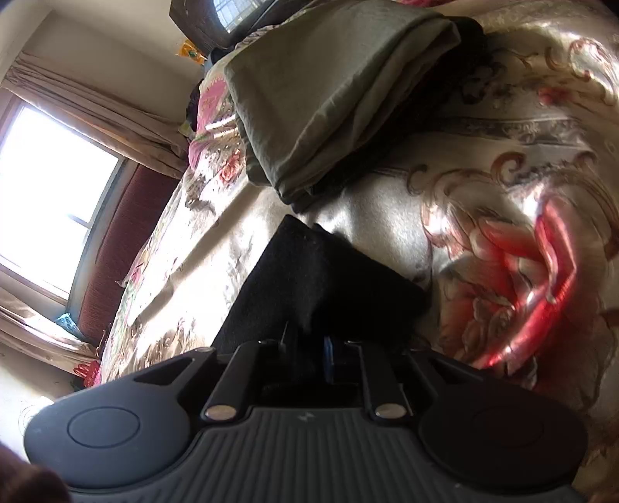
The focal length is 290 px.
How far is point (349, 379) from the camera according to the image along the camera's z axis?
8.8 centimetres

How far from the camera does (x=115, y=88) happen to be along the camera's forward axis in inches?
63.81

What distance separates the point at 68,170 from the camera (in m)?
1.77

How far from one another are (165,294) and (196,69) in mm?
1937

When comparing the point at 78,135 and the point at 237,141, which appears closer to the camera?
the point at 237,141

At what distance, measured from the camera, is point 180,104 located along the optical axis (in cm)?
193.3

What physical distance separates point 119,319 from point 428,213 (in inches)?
53.81

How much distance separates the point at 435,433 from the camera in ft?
0.15

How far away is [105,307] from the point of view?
1.96 metres

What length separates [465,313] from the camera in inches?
4.72

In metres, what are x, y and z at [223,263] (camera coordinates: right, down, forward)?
(-0.114, 0.002, 0.393)

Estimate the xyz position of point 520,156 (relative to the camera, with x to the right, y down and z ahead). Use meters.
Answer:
(0.109, -0.053, 0.108)

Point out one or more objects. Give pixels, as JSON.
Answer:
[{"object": "pants", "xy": [320, 279]}]

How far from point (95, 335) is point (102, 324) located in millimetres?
144

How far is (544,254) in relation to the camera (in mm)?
83

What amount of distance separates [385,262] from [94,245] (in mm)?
2566

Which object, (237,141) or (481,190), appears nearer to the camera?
(481,190)

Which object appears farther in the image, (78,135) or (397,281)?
(78,135)
